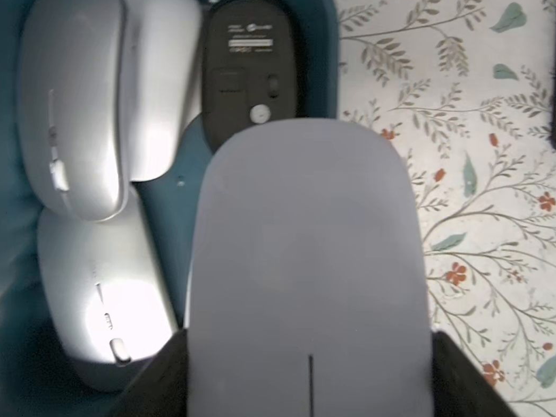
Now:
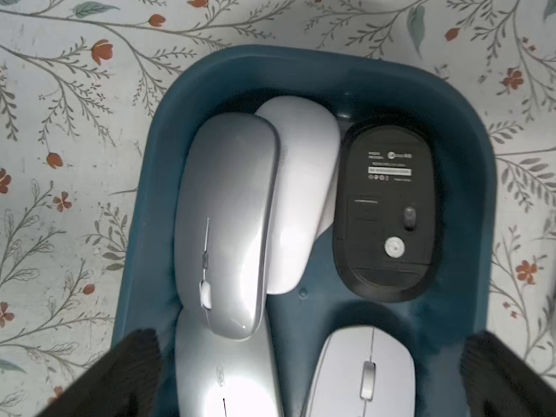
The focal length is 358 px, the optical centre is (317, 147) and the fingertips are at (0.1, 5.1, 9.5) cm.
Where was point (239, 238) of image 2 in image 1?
[90, 108]
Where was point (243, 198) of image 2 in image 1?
[88, 64]
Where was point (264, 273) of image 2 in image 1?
[123, 144]
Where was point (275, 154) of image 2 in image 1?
[121, 18]
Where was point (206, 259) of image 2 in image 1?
[54, 135]
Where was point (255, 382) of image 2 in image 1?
[132, 264]
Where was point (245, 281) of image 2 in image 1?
[102, 153]
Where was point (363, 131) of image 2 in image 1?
[223, 5]
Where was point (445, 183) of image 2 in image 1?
[306, 51]
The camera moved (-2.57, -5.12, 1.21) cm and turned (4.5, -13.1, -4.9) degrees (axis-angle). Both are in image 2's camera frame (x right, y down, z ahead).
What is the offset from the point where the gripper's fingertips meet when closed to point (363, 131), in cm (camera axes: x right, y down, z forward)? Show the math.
In image 1: (223, 5)
Lens distortion: small, but non-square pixels can throw off triangulation
Depth ≈ 19.9 cm
Right of the camera = (x − centre x) × depth ÷ focal length = (363 − 317) × 19.9 ÷ 358 = 2.6 cm
Down from the camera = (y − centre y) × depth ÷ focal length = (131 − 147) × 19.9 ÷ 358 = -0.9 cm
Offset = (right, down, depth) − fingertips = (2.6, -0.9, 19.9) − (0.1, 5.1, 9.5) = (2.5, -6.0, 10.4) cm
Is that point where the fingertips would close? no
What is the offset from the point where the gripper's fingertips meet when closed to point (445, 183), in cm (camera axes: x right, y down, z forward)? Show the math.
In image 1: (306, 51)
Lens distortion: small, but non-square pixels can throw off triangulation
Depth ≈ 19.8 cm
Right of the camera ≈ 7.1 cm
Down from the camera ≈ 1.8 cm
Offset = (right, down, depth) − fingertips = (7.1, 1.8, 19.8) − (0.1, 5.1, 9.5) = (7.0, -3.3, 10.3) cm
Is that point where the fingertips would close? no
